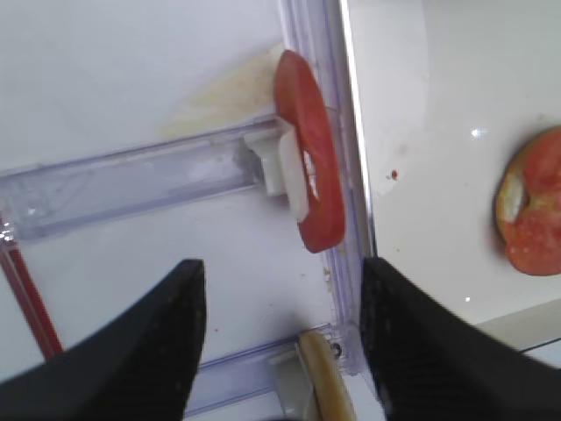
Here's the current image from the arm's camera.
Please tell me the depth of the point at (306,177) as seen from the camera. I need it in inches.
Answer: 7
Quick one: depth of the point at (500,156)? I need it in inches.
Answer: 10
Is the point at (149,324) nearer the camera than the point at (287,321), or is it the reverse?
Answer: point at (149,324)
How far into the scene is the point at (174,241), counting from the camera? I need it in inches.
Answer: 9
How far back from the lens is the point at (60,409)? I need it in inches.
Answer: 2
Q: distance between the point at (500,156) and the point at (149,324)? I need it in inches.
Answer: 9
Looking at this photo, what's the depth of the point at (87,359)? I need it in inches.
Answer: 3
